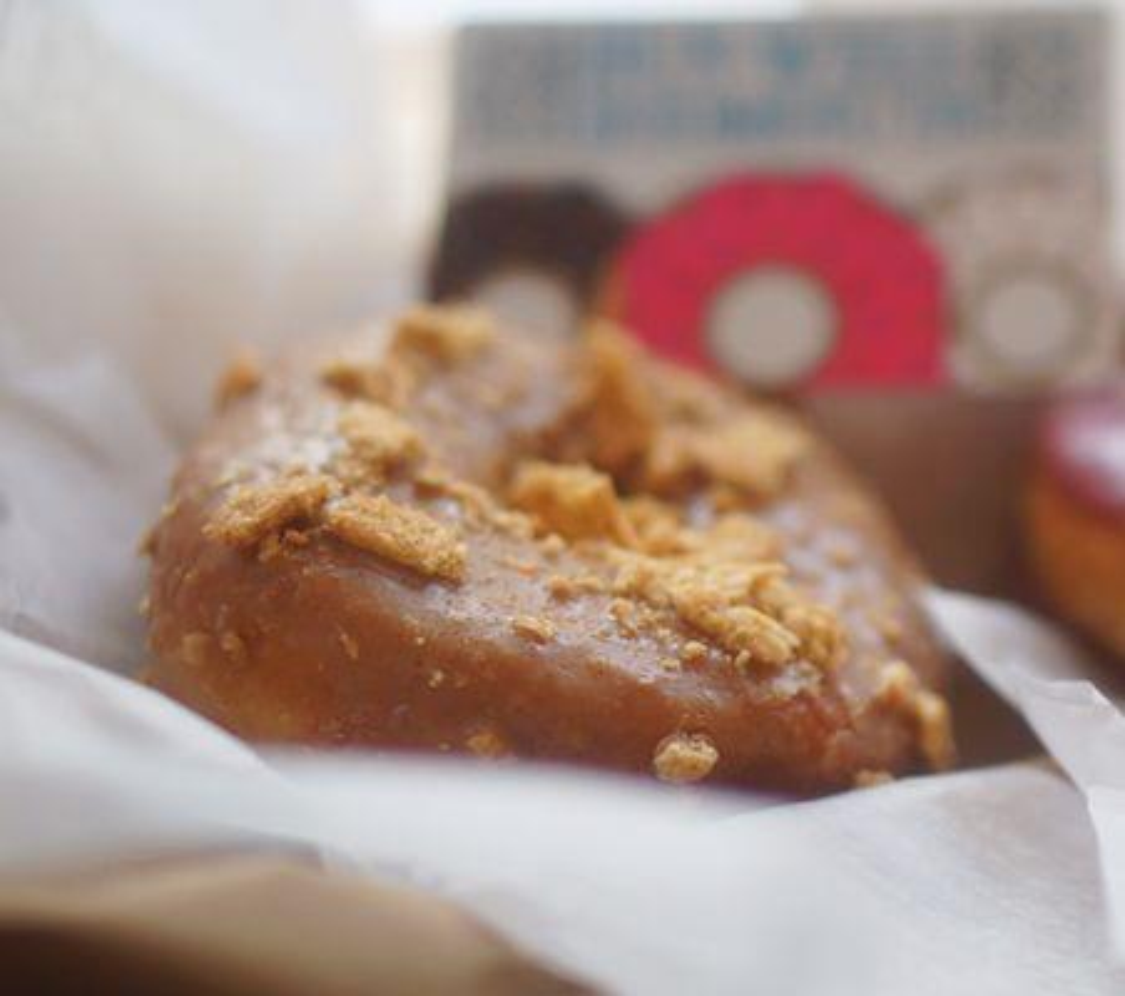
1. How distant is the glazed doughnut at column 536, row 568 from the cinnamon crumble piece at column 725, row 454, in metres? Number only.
0.054
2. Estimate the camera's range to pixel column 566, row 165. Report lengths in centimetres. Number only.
37.3
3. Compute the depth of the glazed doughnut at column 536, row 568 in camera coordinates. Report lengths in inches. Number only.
10.2
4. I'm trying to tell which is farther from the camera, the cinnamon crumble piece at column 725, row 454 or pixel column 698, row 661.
cinnamon crumble piece at column 725, row 454
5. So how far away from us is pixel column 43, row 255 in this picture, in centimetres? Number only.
30.6
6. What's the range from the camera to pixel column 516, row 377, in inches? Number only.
12.1
